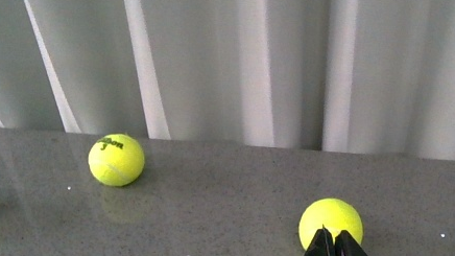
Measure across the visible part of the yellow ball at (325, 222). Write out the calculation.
Actual span ≈ 6.5 cm
Opposite edges: (298, 226), (360, 219)
Span in pixels = √((360 − 298)² + (226 − 219)²) = 62 px
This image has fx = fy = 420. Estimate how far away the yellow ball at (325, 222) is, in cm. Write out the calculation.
Distance = focal length × actual span / span in pixels = 420 × 6.5 / 62 = 44.0 cm
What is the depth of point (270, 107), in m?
0.603
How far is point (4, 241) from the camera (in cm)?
47.2
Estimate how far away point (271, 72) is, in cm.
57.2
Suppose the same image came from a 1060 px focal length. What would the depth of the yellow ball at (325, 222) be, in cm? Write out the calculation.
Distance = focal length × actual span / span in pixels = 1060 × 6.5 / 62 = 111.1 cm
